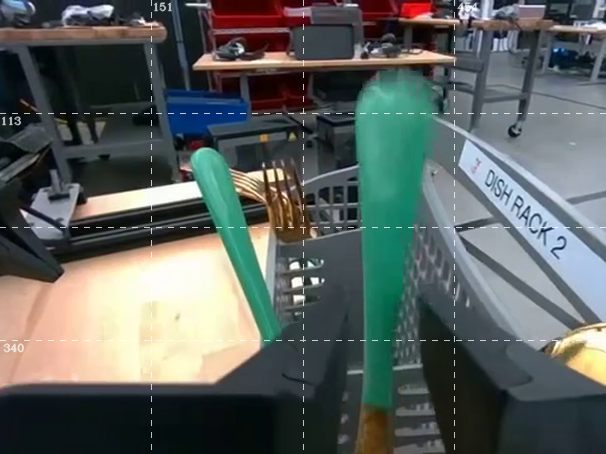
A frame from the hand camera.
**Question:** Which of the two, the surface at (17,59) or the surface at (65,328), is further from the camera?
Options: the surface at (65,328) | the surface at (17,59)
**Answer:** the surface at (17,59)

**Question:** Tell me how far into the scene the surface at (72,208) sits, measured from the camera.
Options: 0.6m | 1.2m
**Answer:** 0.6m

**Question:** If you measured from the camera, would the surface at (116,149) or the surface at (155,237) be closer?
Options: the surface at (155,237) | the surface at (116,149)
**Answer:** the surface at (155,237)

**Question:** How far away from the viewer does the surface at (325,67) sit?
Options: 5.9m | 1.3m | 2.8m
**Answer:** 2.8m

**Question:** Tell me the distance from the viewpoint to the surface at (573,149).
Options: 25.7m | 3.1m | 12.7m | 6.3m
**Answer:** 3.1m

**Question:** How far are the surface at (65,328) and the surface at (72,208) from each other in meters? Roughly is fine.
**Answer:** 0.2m.

